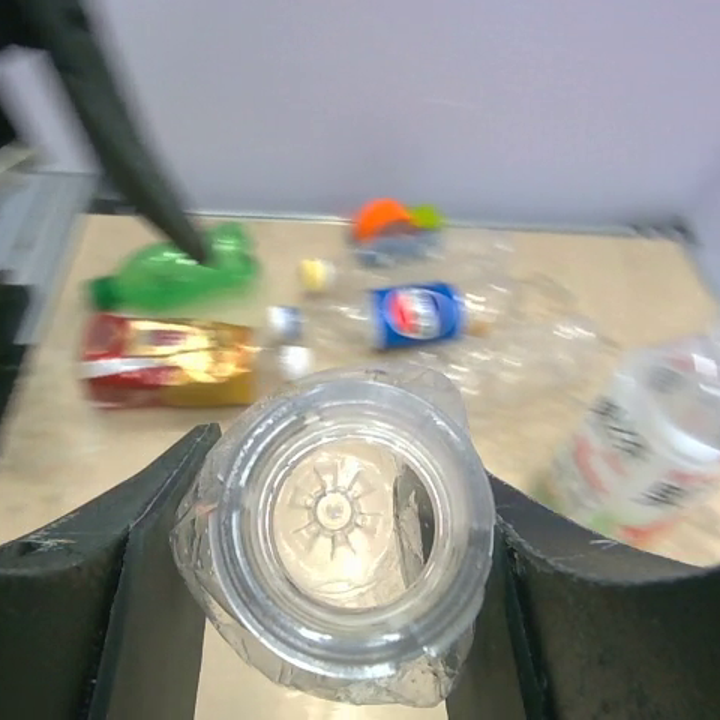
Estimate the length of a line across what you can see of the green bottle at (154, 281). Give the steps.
Real size ≈ 15.8 cm
Endpoints: (90, 300), (252, 253)
Apparent size = √((252 − 90)² + (300 − 253)²) = 169 px
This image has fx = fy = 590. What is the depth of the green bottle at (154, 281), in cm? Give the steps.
Distance from the camera = focal length × real size / apparent size = 590 × 15.8 / 169 = 55.2 cm
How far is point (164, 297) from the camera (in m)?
0.562
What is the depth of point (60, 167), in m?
0.679
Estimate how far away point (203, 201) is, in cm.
71.2
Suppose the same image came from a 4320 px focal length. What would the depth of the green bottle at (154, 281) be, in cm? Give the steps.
Distance from the camera = focal length × real size / apparent size = 4320 × 15.8 / 169 = 403.9 cm
